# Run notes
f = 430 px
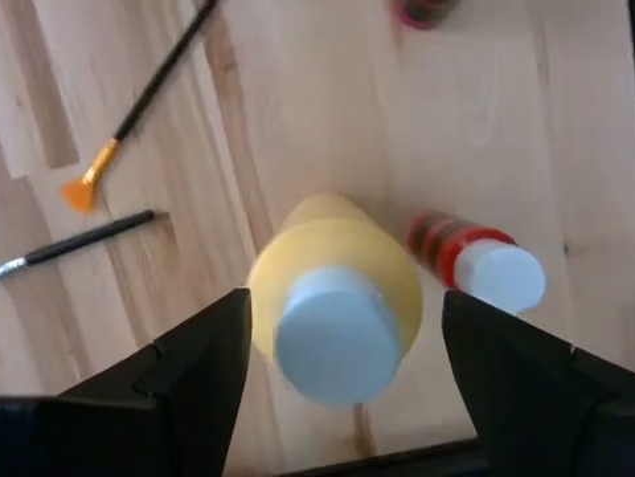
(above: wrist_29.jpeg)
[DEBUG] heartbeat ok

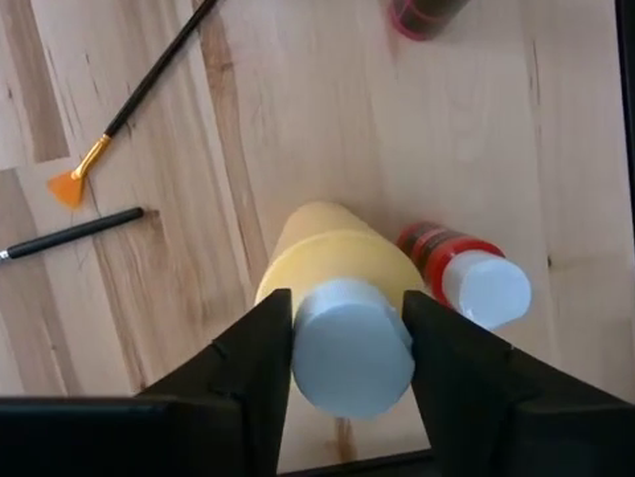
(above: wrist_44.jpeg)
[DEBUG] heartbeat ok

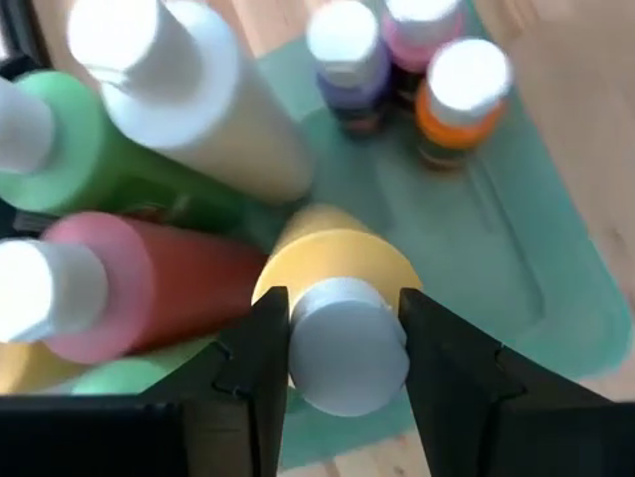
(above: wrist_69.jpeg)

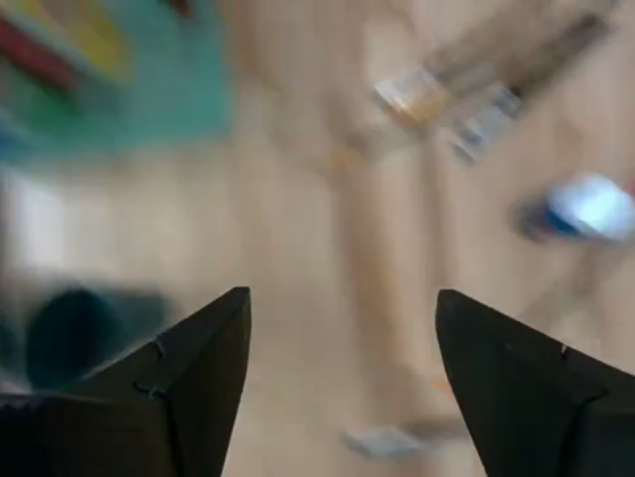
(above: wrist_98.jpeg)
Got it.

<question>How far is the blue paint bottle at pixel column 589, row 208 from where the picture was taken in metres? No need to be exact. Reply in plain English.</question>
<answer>About 0.24 m.</answer>
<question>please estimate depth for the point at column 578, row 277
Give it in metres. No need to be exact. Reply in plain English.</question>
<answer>The depth is 0.33 m.</answer>
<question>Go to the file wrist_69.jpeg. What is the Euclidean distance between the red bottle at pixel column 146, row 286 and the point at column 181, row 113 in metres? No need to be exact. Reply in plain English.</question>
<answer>Around 0.06 m, point to point.</answer>
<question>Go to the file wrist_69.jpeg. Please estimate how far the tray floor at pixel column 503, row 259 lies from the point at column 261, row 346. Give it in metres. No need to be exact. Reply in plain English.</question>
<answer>approx 0.21 m</answer>
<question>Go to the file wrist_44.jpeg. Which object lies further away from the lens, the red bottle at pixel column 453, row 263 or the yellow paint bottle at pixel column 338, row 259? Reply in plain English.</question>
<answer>The red bottle is further away.</answer>
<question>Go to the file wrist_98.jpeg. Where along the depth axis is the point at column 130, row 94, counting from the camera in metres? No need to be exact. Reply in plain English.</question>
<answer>Looks like 0.39 m.</answer>
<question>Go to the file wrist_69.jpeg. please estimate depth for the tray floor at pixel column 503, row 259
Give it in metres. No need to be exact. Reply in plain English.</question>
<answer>I'd say 0.24 m.</answer>
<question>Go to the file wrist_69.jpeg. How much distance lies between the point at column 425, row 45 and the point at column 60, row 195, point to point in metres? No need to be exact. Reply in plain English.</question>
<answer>I get 0.15 m.</answer>
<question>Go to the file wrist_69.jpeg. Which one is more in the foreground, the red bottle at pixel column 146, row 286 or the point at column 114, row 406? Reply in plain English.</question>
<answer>Closer: the point at column 114, row 406</answer>
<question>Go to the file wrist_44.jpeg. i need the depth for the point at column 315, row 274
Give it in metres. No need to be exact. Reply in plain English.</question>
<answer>Approximately 0.12 m.</answer>
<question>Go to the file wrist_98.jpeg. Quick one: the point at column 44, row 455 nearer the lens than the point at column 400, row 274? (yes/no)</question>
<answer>yes</answer>
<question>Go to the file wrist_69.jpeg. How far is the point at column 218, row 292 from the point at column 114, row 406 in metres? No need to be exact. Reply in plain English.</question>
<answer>Roughly 0.14 m.</answer>
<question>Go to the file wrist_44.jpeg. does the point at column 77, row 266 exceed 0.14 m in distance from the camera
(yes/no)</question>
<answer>yes</answer>
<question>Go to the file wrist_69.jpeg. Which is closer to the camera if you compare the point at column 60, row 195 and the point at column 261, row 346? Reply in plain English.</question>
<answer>That's the point at column 261, row 346.</answer>
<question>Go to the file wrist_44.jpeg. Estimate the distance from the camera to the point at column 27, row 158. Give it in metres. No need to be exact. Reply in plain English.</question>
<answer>Looks like 0.24 m.</answer>
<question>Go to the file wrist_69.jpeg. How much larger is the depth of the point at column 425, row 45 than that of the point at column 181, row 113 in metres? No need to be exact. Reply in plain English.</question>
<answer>by 0.04 m</answer>
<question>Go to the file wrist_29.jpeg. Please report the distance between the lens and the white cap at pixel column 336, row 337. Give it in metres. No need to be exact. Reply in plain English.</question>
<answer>Maybe 0.09 m.</answer>
